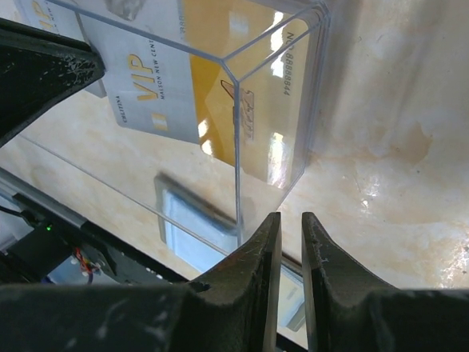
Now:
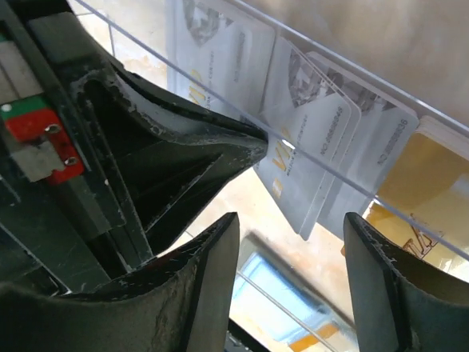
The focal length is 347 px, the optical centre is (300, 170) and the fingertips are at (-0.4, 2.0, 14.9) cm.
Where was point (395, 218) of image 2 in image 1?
[213, 89]
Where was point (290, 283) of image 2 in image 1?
[200, 212]
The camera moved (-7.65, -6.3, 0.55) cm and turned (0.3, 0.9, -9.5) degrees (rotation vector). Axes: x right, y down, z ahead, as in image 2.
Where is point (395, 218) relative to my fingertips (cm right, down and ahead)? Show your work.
Same point in image 1: (213, 89)
Lens distortion: small
With the camera's turn undone = (213, 89) rotated by (-0.3, -0.9, 9.5) degrees = (222, 77)
Shift in x = 222 - 395 = -173 px
Pixels from centre = 222 - 300 = -78 px
Depth = (focal length * move right - pixels from centre * move ahead) / shift = (347 * (-7.65) - (-78) * 0.55) / (-173) = (-2654.55 - (-42.9)) / (-173) = -2611.65 / (-173) = 15.1 cm
Right of the camera = (x - centre x) * depth / focal length = (395 - 300) * 15.1 / 347 = 4.1 cm
Down from the camera = (y - centre y) * depth / focal length = (218 - 170) * 15.1 / 347 = 2.1 cm
Offset = (right, down, depth) - fingertips = (4.1, 2.1, 15.1) - (-0.4, 2.0, 14.9) = (4.5, 0.1, 0.2) cm
Is that point where the fingertips would close? maybe
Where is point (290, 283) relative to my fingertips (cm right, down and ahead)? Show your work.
Same point in image 1: (200, 212)
Lens distortion: small
With the camera's turn undone = (200, 212) rotated by (-0.3, -0.9, 9.5) degrees = (188, 196)
Shift in x = 188 - 290 = -102 px
Pixels from centre = 188 - 300 = -112 px
Depth = (focal length * move right - pixels from centre * move ahead) / shift = (347 * (-7.65) - (-112) * 0.55) / (-102) = (-2654.55 - (-61.6)) / (-102) = -2592.95 / (-102) = 25.4 cm
Right of the camera = (x - centre x) * depth / focal length = (290 - 300) * 25.4 / 347 = -0.7 cm
Down from the camera = (y - centre y) * depth / focal length = (283 - 170) * 25.4 / 347 = 8.3 cm
Offset = (right, down, depth) - fingertips = (-0.7, 8.3, 25.4) - (-0.4, 2.0, 14.9) = (-0.3, 6.3, 10.5) cm
Is that point where the fingertips would close? no
